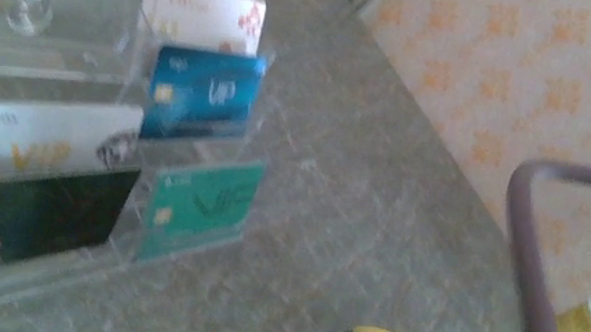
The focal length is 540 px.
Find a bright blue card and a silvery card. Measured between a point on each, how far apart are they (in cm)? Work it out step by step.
Bright blue card: pixel (204, 91), depth ≈ 30.8 cm
Silvery card: pixel (30, 132), depth ≈ 22.1 cm
Difference in the image plane ≈ 6.3 cm
Depth difference = 30.8 - 22.1 = 8.7 cm
Straight-line distance = √(difference in the image plane² + depth difference²) = √(6.3² + 8.7²) = 10.7 cm
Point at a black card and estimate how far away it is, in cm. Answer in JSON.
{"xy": [36, 215], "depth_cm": 23.5}
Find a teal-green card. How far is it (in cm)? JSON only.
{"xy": [201, 207], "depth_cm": 31.8}
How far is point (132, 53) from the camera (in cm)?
27.6
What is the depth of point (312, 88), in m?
0.585
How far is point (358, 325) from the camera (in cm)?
39.6
